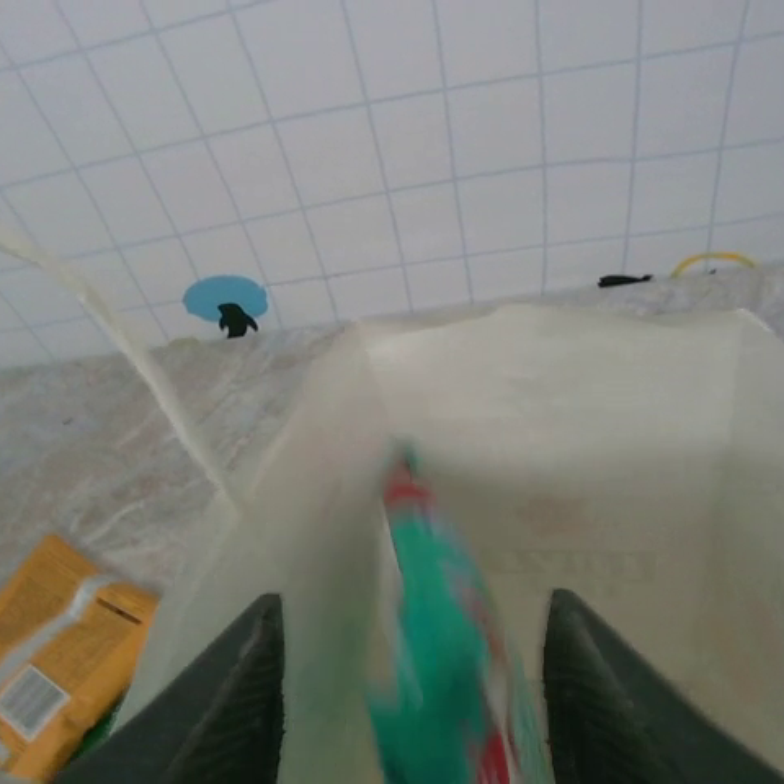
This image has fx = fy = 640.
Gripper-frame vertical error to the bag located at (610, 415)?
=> It's 2.5 cm down.
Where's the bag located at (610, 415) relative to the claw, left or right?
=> Right, judging by the image.
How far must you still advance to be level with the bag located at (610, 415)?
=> Close to 11.5 cm.
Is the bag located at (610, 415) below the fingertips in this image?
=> No.
